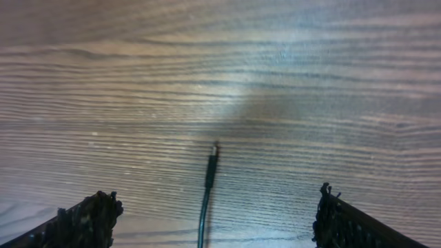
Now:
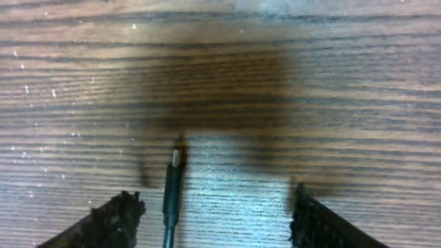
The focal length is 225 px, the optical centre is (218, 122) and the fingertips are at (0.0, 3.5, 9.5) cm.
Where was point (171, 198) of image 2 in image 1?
[209, 175]
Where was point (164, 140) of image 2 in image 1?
[206, 142]
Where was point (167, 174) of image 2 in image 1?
[207, 161]
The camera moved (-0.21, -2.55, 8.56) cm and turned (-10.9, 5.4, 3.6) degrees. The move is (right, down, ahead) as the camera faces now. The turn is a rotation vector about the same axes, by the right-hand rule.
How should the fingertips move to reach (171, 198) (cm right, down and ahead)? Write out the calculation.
Match in image 1: (209, 175)
Lens distortion: small
Without the rotation = (209, 175) rotated by (10.9, -5.4, -3.6) degrees = (190, 133)
Disparity in y = 133 - 198 = -65 px
Pixels from centre = 133 - 122 = 11 px
Depth = (focal length * move down - pixels from centre * move ahead) / disparity = (225 * (-2.55) - 11 * 8.56) / (-65) = (-573.75 - 94.16) / (-65) = -667.91 / (-65) = 10.3 cm
Right of the camera = (x - centre x) * depth / focal length = (171 - 218) * 10.3 / 225 = -2.2 cm
Down from the camera = (y - centre y) * depth / focal length = (198 - 122) * 10.3 / 225 = 3.5 cm
From the fingertips = (right, down, depth) - fingertips = (-2.2, 3.5, 10.3) - (0.0, 3.5, 9.5) = (-2.2, 0.0, 0.8) cm
Between the fingers? maybe
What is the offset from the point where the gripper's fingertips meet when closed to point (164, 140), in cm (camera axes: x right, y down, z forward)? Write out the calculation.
Match in image 1: (206, 142)
Lens distortion: small
Without the rotation = (206, 142) rotated by (10.9, -5.4, -3.6) degrees = (184, 100)
Disparity in y = 100 - 140 = -40 px
Pixels from centre = 100 - 122 = -22 px
Depth = (focal length * move down - pixels from centre * move ahead) / disparity = (225 * (-2.55) - (-22) * 8.56) / (-40) = (-573.75 - (-188.32)) / (-40) = -385.43 / (-40) = 9.6 cm
Right of the camera = (x - centre x) * depth / focal length = (164 - 218) * 9.6 / 225 = -2.3 cm
Down from the camera = (y - centre y) * depth / focal length = (140 - 122) * 9.6 / 225 = 0.8 cm
From the fingertips = (right, down, depth) - fingertips = (-2.3, 0.8, 9.6) - (0.0, 3.5, 9.5) = (-2.3, -2.7, 0.1) cm
Between the fingers? no
